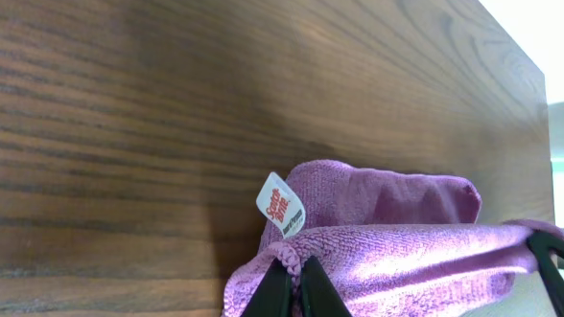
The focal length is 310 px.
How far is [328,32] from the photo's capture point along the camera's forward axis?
216mm

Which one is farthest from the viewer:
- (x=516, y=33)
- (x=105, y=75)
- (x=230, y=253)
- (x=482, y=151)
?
(x=516, y=33)

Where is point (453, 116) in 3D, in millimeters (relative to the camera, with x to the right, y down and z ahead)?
(187, -46, 333)

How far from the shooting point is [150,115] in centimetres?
13.9

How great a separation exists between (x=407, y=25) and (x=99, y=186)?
0.922 ft

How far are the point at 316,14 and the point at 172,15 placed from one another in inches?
3.99

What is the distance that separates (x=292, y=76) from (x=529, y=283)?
52.4 centimetres

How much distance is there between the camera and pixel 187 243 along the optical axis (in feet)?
0.48

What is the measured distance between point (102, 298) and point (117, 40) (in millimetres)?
106

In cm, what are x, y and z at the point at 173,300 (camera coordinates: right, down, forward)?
(-4.9, 6.4, 14.0)

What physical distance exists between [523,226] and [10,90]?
34.6 cm

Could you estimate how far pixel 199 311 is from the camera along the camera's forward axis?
0.481ft

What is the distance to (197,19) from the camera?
0.512 ft

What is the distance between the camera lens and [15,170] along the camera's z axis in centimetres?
11.0

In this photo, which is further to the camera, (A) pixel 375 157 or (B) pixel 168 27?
(A) pixel 375 157

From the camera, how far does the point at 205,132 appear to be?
155 mm

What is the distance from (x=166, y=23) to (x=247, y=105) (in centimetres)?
5.5

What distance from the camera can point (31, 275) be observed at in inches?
4.36

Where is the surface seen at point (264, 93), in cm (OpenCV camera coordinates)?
(-1.0, -3.7, 17.8)

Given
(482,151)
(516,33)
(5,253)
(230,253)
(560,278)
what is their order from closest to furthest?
(5,253), (230,253), (560,278), (482,151), (516,33)

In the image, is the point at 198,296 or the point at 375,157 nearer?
the point at 198,296

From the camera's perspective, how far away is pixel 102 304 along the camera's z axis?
0.403ft

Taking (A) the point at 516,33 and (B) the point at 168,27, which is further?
(A) the point at 516,33
